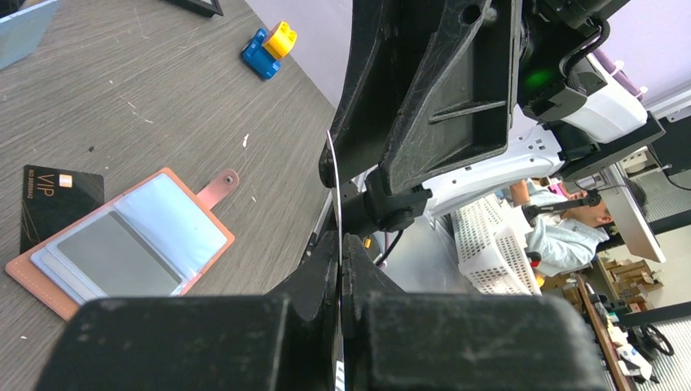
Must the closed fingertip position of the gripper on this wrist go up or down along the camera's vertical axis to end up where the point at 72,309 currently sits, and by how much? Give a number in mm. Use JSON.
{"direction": "down", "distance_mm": 63}

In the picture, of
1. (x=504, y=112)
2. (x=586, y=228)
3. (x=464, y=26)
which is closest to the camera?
(x=464, y=26)

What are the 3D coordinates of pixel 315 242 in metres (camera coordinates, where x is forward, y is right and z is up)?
(0.504, -0.042, -0.065)

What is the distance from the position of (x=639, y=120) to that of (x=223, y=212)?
1.584 feet

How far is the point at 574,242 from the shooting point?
1548mm

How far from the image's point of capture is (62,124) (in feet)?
1.005

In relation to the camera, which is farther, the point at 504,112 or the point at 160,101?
the point at 160,101

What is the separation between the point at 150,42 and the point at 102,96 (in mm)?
117

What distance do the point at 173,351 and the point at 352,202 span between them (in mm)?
503

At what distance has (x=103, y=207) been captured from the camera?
0.984 feet

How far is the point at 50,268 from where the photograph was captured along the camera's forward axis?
248 millimetres

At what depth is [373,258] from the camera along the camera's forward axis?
589 mm

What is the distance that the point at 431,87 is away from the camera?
0.138 metres

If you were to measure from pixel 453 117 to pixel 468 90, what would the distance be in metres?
0.025

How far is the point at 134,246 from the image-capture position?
0.300 meters

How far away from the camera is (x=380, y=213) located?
0.482 meters

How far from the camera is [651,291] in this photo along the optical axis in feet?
10.922

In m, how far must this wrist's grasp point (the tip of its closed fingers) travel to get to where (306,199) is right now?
0.386

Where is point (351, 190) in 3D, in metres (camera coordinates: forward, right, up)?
(0.607, 0.011, 0.011)

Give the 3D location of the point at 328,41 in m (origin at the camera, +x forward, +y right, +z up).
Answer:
(0.667, -0.032, 0.295)

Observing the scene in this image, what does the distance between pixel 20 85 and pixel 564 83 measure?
437 millimetres

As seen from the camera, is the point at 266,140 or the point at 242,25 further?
the point at 242,25

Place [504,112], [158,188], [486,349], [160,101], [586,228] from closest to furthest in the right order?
1. [486,349]
2. [504,112]
3. [158,188]
4. [160,101]
5. [586,228]

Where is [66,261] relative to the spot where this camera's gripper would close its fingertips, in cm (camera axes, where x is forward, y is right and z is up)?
(10.7, -20.2, -3.0)

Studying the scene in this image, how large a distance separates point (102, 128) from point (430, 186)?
1.232 feet

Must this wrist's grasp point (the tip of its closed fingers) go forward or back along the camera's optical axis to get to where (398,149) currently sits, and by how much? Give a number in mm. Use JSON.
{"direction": "back", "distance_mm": 19}
